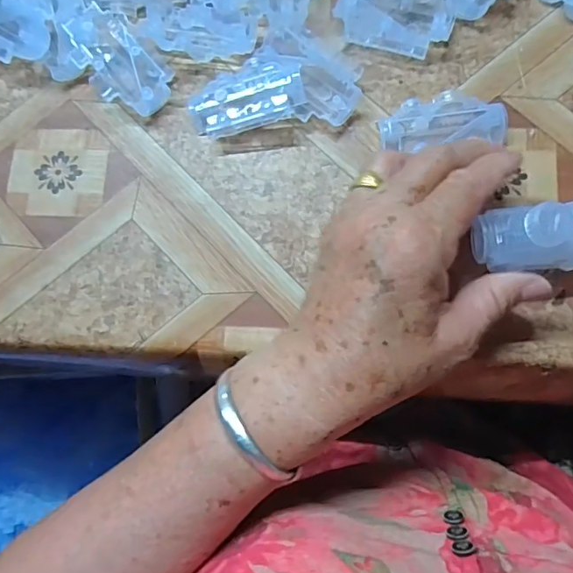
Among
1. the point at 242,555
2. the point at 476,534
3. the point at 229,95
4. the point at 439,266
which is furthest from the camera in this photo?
the point at 229,95

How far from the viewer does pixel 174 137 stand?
30.9 centimetres

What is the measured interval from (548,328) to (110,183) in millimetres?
263

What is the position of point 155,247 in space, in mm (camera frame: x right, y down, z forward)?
(-78, -23, 298)

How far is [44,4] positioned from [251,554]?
338 millimetres

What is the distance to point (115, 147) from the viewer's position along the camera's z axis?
0.311m

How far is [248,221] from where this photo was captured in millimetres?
296

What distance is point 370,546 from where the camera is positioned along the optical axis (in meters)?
0.239

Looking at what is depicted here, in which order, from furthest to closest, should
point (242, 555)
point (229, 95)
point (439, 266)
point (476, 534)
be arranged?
point (229, 95) > point (476, 534) > point (242, 555) > point (439, 266)

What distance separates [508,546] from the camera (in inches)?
10.16

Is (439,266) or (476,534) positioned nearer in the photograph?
(439,266)

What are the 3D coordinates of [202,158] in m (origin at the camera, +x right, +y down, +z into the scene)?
(-0.051, -0.078, 0.306)

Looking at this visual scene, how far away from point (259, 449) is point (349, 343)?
0.204 ft

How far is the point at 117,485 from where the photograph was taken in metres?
0.244

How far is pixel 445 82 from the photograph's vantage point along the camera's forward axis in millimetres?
299

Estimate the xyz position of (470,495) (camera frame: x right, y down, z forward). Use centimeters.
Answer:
(10.6, 12.0, 29.5)

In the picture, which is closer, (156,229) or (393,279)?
(393,279)

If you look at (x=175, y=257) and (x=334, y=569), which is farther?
(x=175, y=257)

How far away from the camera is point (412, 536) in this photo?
254 mm

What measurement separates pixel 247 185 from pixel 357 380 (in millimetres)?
142

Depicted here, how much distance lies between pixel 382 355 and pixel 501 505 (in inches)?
5.71

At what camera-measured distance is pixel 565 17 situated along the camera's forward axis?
0.983ft

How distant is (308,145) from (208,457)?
0.183 meters
